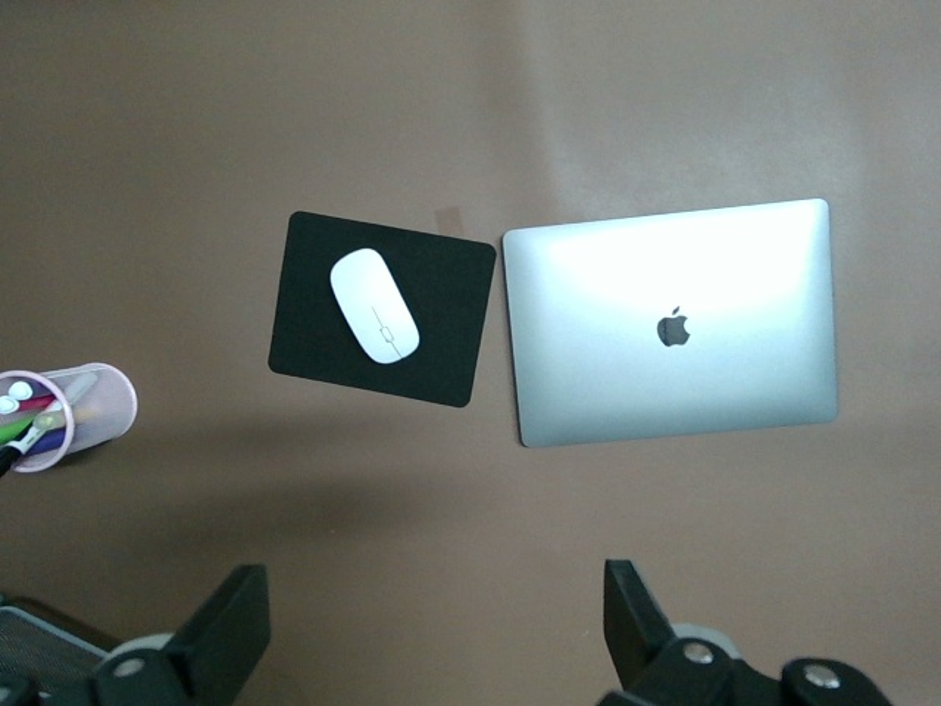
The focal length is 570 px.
> To aim at the laptop, where should the TCP go, across and up or down?
19.5 cm right, 6.2 cm up
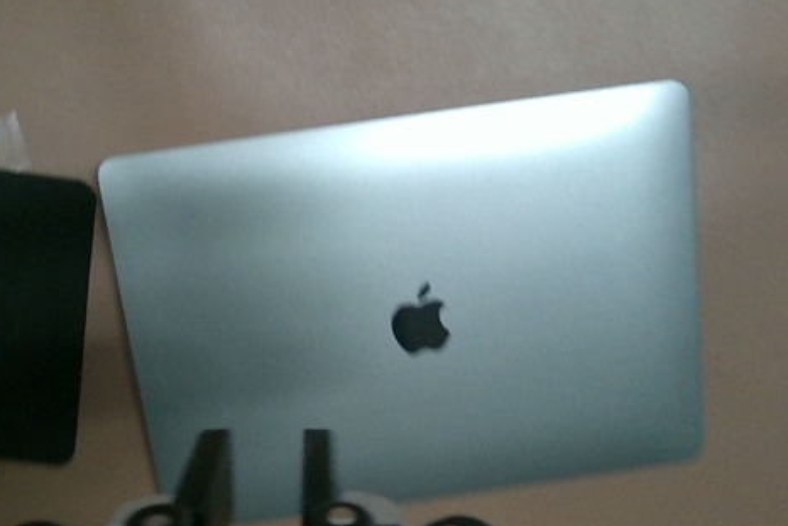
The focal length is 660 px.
> To aim at the laptop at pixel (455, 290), where should the TCP go, across and up or down?
8.8 cm right, 1.0 cm up
